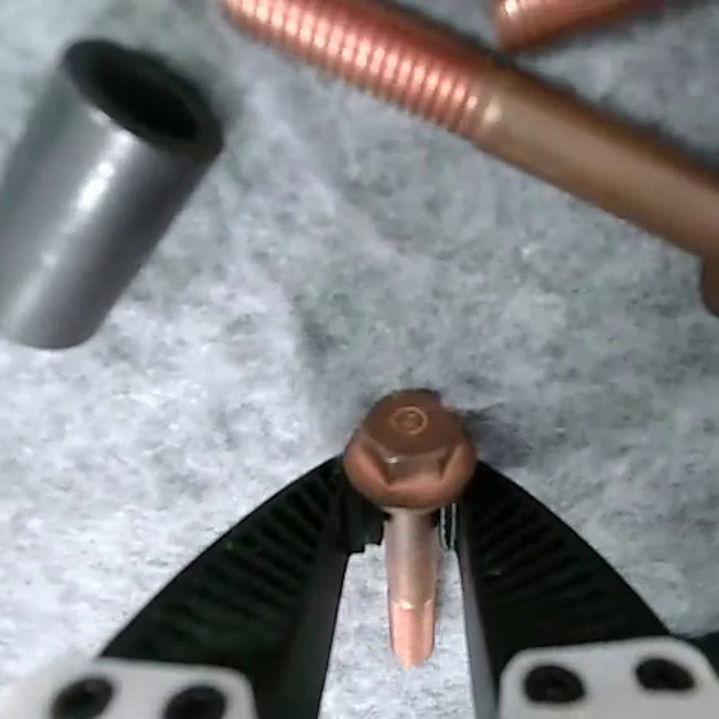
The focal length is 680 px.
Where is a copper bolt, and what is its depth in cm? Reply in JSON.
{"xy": [412, 451], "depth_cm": 11.1}
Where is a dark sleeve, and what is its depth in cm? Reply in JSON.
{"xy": [87, 193], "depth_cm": 8.9}
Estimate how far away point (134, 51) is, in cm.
9.4
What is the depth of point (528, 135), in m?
0.091
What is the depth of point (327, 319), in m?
0.120
